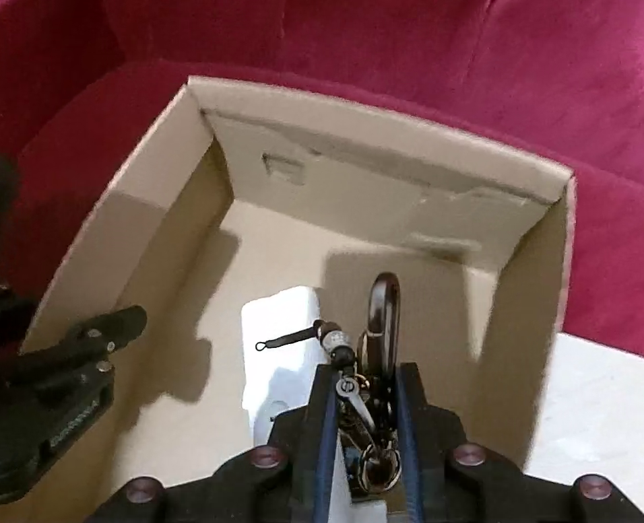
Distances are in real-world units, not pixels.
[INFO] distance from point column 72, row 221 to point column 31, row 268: 57 mm
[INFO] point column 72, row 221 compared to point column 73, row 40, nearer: Point column 72, row 221
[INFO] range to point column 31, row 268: 303 mm
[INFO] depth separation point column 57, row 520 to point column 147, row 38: 255 mm
